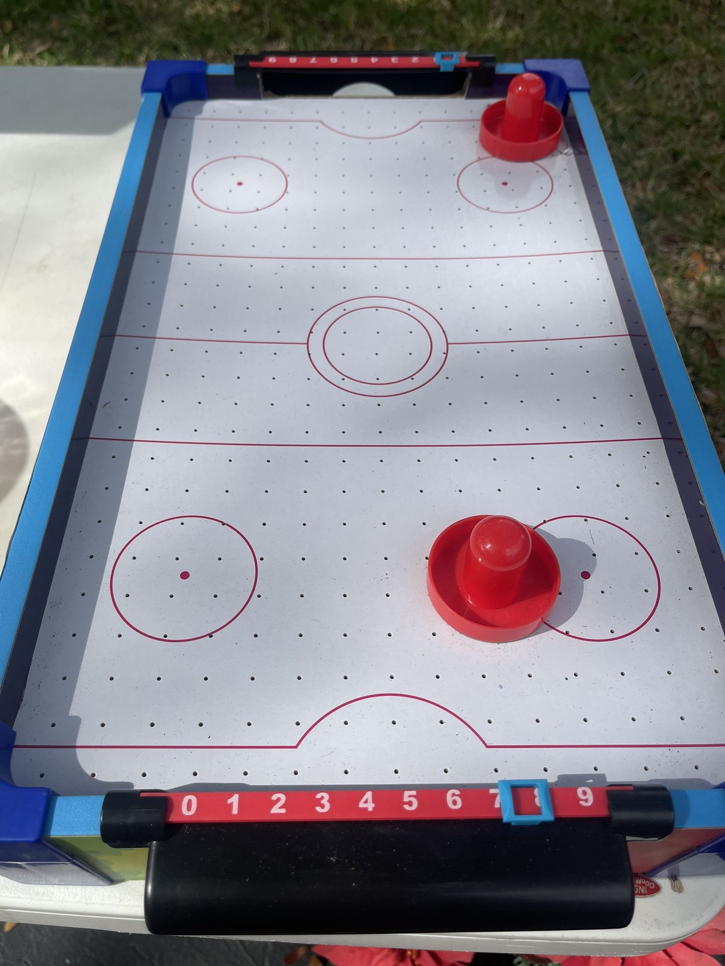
How far away does the scoreboard strip at (377, 805) sit from the point where this was shot (centimetres)? No need to be exact.
56
How far away does the blue corner bracket at (176, 82) sit from the point where this was shot (centimetres)? No need to be exact.
93
How far away does the spot at (501, 580) sit from the point where this was shot (centimetres)? No need to be exact.
61
How far away does the spot at (624, 293) sit from the point where this was shot (centimetres)? No need to be exact.
79
How far away does the spot at (297, 723) sit from the point where this was shot (centimetres)? No need to be exact.
60
